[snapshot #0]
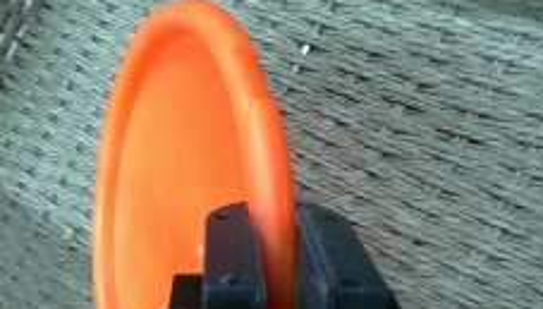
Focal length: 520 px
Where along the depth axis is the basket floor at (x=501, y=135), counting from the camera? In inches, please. 7.7 inches.
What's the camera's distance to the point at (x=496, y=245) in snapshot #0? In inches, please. 7.3 inches.
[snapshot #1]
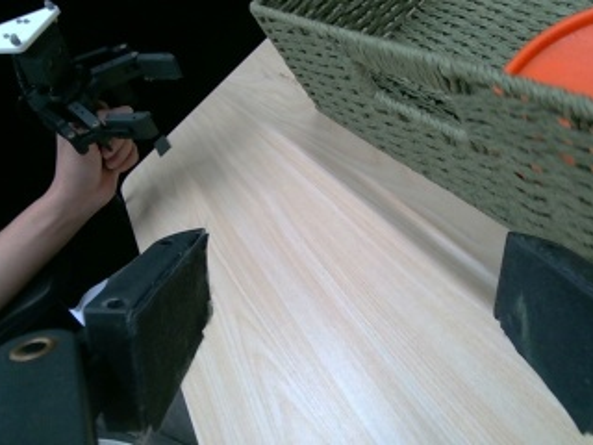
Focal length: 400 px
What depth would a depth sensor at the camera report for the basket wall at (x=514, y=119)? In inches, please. 6.0 inches.
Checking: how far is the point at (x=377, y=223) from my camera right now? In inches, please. 11.6 inches.
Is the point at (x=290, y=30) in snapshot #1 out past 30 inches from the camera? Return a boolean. False
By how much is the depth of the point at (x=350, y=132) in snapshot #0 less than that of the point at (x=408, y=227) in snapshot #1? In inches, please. 2.3 inches.
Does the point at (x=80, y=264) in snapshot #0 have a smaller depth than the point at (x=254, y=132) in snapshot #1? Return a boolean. True
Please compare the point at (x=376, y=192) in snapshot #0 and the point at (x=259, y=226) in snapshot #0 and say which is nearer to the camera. The point at (x=259, y=226) in snapshot #0.
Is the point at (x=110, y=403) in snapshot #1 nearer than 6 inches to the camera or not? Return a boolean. True
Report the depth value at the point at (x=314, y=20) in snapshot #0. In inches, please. 9.5 inches.
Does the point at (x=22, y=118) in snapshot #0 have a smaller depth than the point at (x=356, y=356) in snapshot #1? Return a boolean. False
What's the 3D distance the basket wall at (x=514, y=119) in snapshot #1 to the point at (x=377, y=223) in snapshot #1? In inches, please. 5.9 inches.
